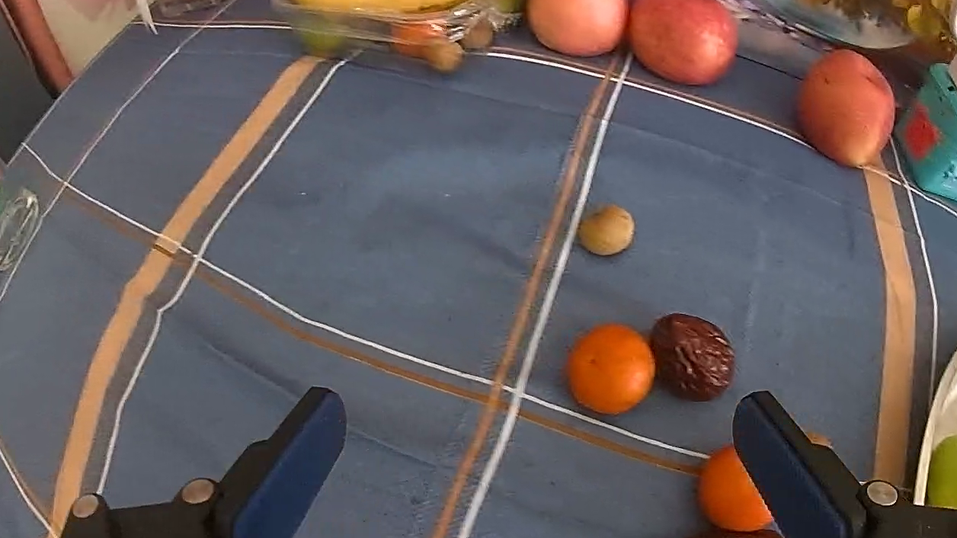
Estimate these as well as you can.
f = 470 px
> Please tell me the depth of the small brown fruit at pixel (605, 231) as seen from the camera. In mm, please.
Roughly 225 millimeters.
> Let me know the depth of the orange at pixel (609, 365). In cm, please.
Depth: 17.7 centimeters.
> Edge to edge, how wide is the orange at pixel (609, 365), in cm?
Maybe 3.5 centimeters.
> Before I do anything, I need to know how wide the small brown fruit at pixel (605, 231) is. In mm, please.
27 millimeters wide.
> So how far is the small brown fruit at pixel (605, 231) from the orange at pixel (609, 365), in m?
~0.073 meters
